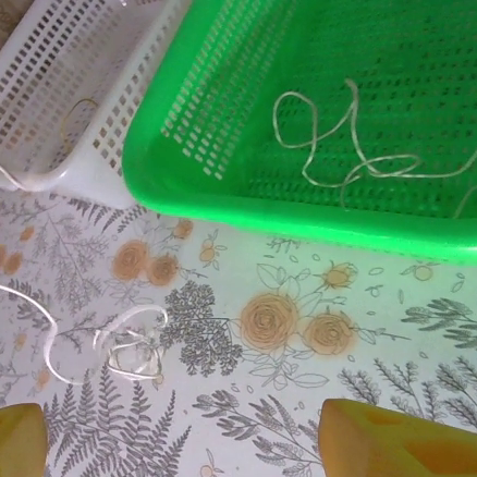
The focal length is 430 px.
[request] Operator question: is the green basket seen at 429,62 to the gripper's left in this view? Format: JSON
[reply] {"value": false}
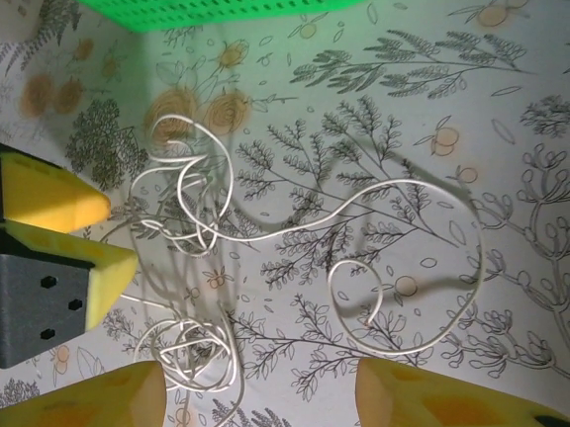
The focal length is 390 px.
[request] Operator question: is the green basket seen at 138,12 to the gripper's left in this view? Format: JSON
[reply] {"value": true}
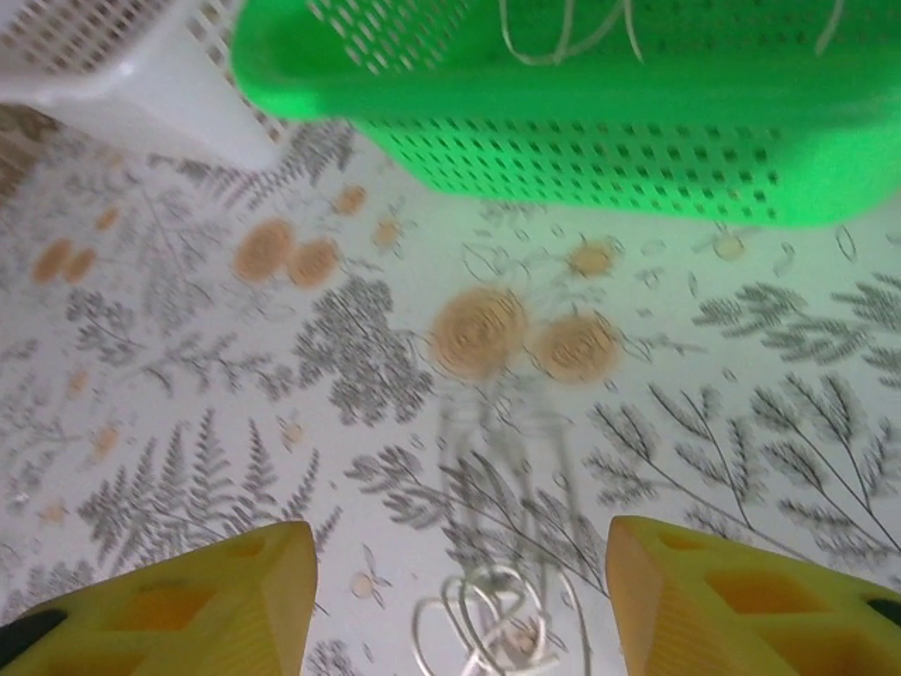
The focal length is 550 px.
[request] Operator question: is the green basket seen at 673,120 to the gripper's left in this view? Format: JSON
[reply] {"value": false}
